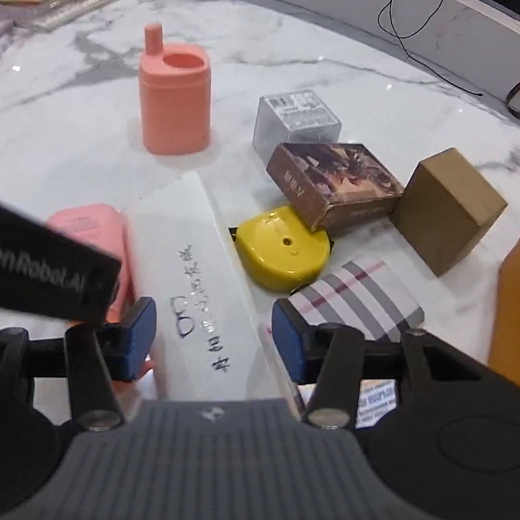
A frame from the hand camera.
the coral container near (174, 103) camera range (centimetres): 27.2
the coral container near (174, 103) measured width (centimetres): 5.2
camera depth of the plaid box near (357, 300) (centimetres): 20.2
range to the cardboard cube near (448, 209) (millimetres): 214
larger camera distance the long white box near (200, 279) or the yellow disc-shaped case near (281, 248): yellow disc-shaped case
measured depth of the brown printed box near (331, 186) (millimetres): 227
